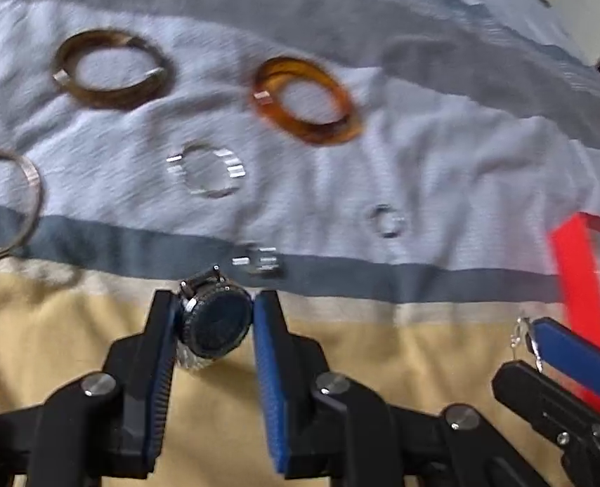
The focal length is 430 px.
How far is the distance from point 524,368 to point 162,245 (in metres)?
0.167

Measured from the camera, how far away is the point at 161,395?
0.279 ft

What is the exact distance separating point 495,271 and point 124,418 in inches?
10.47

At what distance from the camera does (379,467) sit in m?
0.065

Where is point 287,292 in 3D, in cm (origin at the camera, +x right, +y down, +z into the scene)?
(-0.6, 2.5, 21.4)

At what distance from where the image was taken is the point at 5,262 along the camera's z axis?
0.162m

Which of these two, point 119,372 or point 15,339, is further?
point 15,339

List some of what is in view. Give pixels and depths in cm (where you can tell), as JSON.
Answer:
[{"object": "dark dial", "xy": [215, 322], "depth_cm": 11.4}, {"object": "twisted silver ring", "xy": [207, 172]}, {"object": "amber bangle", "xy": [308, 99]}, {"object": "brown bangle", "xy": [112, 69]}]

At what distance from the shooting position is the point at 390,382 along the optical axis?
0.691 ft

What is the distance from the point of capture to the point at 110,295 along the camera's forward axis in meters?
0.176

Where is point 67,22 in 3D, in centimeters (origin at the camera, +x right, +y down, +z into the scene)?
(-16.0, -15.4, 24.1)

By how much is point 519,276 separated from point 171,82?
27.5cm

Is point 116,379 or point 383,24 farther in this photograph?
point 383,24

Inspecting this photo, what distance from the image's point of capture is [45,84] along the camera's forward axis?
0.210m

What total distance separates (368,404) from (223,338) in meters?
0.050

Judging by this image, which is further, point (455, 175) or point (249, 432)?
point (455, 175)

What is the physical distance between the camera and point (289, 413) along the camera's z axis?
0.078m

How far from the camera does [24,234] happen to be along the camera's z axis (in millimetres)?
171
